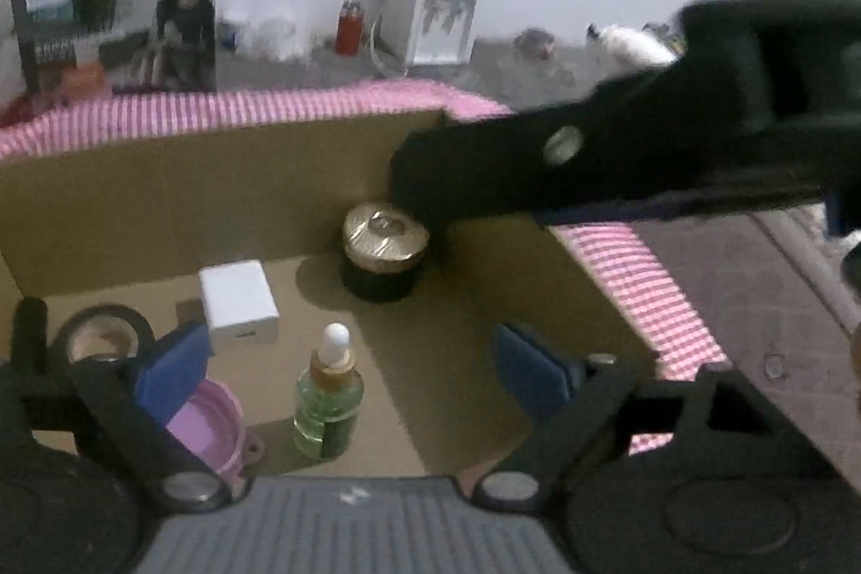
**Question:** To find the cardboard box near (124, 223) in a copy of this photo flipped top-to-bottom, should you look on the right or left?
**Answer:** Left.

**Question:** Would the white charger block near (240, 309) be cut away before the middle if you cropped the photo bit by bit from its right side?
**Answer:** No.

